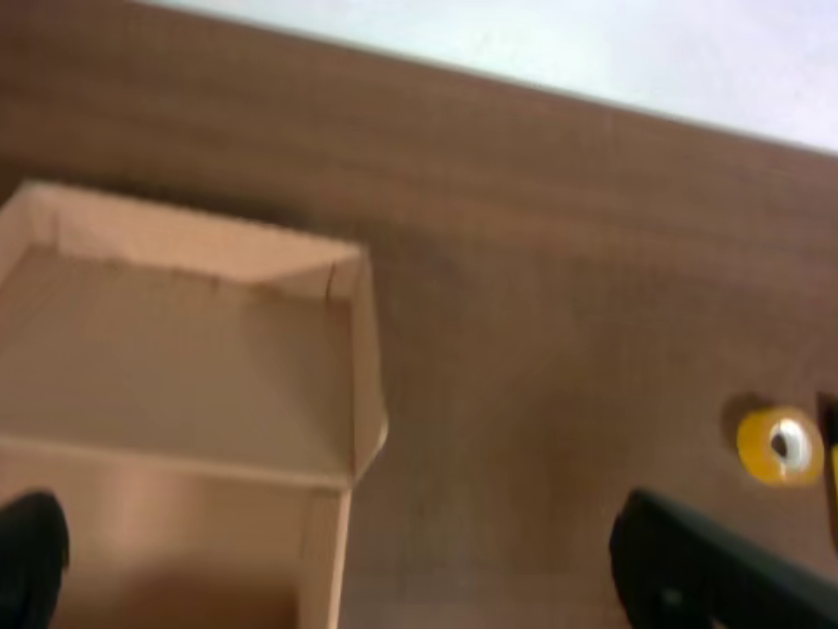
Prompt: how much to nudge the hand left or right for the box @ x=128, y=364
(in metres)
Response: 0.115 metres to the left.

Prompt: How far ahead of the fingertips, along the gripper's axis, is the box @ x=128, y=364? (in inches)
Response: 7.1 inches.

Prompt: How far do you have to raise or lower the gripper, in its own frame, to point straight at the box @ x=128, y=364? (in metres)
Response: 0.079 metres down.

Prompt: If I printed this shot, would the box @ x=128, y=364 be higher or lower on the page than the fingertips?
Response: Higher.

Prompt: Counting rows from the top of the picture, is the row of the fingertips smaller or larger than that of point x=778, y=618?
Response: Smaller.

